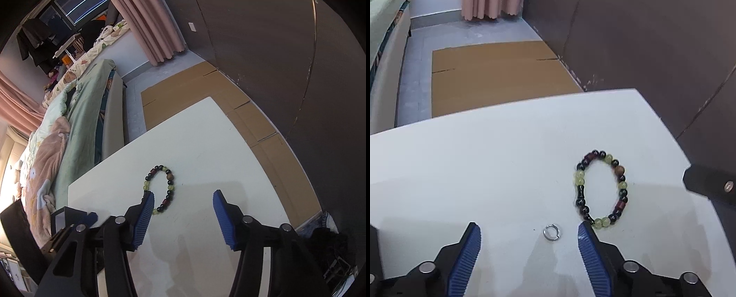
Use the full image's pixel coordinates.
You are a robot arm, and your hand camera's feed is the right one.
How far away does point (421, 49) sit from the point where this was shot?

The depth is 1003 millimetres.

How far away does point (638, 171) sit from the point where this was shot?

The depth is 211 millimetres.

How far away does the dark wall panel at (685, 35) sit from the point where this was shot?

The depth is 479 millimetres.

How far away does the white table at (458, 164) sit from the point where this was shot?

The depth is 169 millimetres.

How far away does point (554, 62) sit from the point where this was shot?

The depth is 1125 millimetres.

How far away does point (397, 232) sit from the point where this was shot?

The depth is 121 millimetres.

